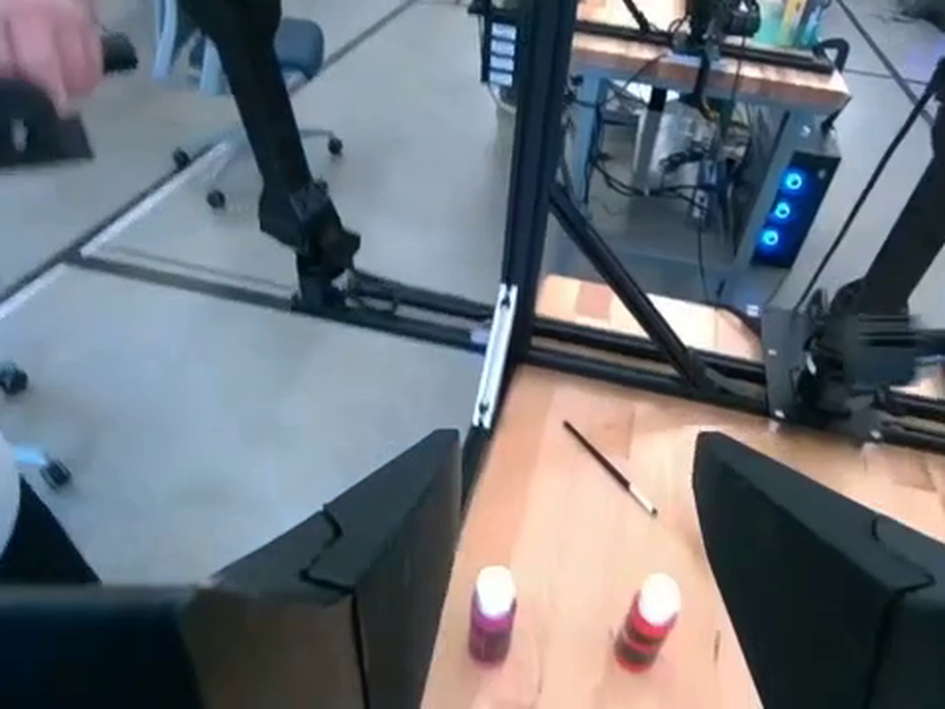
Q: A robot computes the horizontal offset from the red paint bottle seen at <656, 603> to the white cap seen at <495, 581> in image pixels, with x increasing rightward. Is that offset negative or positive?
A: negative
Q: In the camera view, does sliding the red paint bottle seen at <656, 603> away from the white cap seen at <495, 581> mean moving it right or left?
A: right
